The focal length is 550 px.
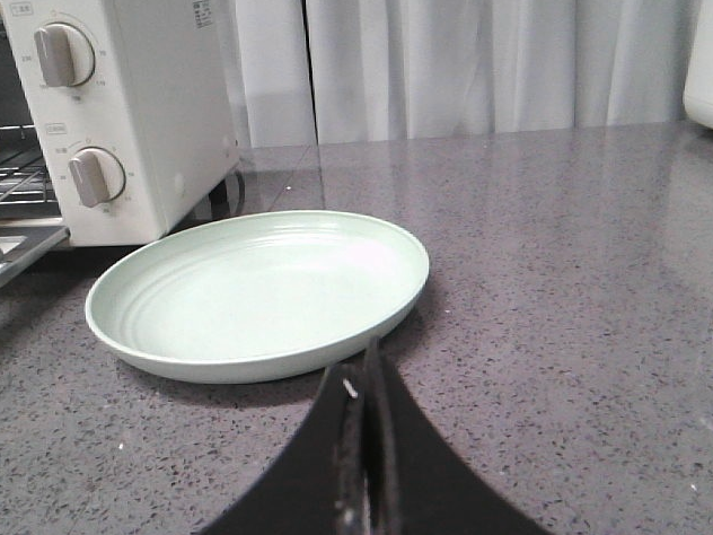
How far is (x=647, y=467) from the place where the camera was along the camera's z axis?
214 mm

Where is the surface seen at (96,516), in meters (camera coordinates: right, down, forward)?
(-0.097, 0.093, 0.212)

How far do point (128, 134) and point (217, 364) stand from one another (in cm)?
18.6

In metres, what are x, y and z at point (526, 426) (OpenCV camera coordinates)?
(0.071, 0.067, 0.238)

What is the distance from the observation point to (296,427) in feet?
0.812

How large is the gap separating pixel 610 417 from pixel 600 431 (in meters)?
0.012

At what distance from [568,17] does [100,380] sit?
2.115ft

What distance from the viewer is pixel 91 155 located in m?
0.354

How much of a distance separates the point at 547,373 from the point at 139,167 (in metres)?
0.276

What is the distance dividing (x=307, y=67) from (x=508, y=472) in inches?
24.04

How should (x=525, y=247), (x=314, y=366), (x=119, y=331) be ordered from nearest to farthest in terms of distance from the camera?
(x=314, y=366) → (x=119, y=331) → (x=525, y=247)

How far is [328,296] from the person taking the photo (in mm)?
347

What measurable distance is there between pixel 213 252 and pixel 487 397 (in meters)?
0.230

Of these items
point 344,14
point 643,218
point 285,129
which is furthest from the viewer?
point 285,129

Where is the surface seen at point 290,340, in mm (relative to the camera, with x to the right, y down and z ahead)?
(-36, 40, 304)

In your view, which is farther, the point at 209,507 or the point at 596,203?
the point at 596,203

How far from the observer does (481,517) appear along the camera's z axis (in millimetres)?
64

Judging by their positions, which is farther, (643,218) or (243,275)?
(643,218)

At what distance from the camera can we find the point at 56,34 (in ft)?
1.057

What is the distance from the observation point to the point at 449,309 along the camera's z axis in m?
0.330

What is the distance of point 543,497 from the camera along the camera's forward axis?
8.07 inches

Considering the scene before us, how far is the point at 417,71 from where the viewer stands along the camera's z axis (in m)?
0.698

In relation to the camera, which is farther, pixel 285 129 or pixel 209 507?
pixel 285 129
